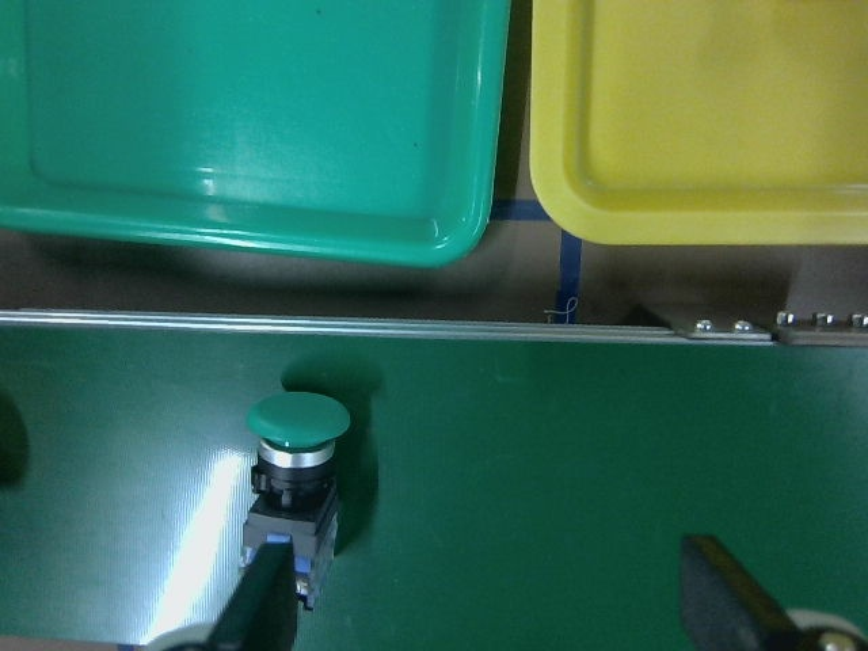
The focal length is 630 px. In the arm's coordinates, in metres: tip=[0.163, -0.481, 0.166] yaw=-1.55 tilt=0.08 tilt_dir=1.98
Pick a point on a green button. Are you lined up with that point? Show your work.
Green button: at (296, 419)
Spot straight below the gripper: (485, 435)
Offset right in the picture ≈ -0.071 m
Offset up in the picture ≈ 0.012 m
Picture right, in the arm's axes = (cos(yaw), sin(yaw)) = (cos(-1.55), sin(-1.55)) = (0.021, -1.000)
Picture up, in the arm's axes = (-sin(yaw), cos(yaw)) = (1.000, 0.021)
Move = offset right * picture right + offset up * picture up = -0.071 * (0.021, -1.000) + 0.012 * (1.000, 0.021) = (0.011, 0.071) m
Goal = tip + move = (0.163, -0.481) + (0.011, 0.071) = (0.174, -0.410) m
Distance to move = sqrt(0.011^2 + 0.071^2) = 0.072 m
Lined up (within 0.02 m)? 0.072 >= 0.02, so no
